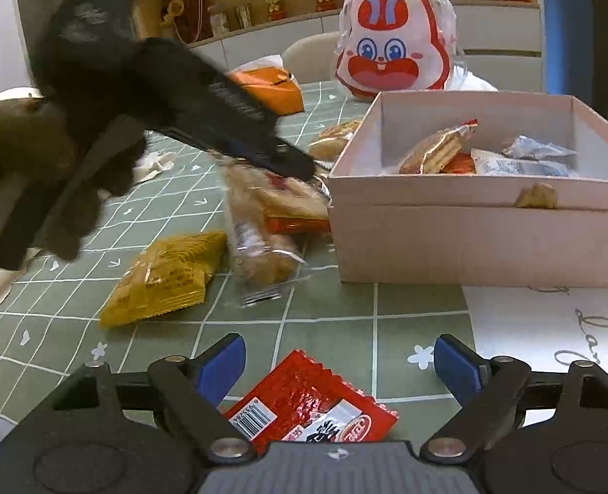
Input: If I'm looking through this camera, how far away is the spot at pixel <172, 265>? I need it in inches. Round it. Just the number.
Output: 9
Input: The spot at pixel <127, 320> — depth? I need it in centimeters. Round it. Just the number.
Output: 22
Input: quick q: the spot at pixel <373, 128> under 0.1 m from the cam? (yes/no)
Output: no
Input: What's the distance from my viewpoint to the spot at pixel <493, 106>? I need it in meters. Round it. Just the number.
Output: 0.29
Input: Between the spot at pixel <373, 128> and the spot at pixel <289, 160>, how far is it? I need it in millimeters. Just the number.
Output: 118
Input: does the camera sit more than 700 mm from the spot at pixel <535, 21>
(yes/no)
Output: yes
